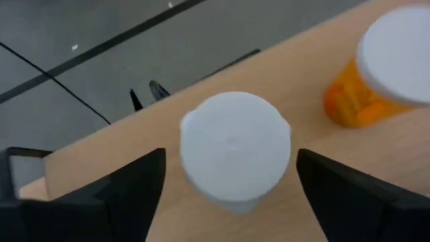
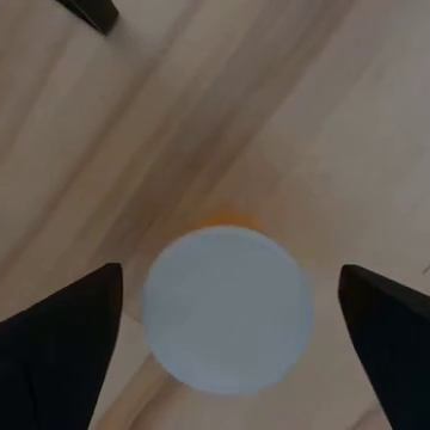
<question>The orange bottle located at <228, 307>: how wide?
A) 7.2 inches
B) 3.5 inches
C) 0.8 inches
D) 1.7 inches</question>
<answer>D</answer>
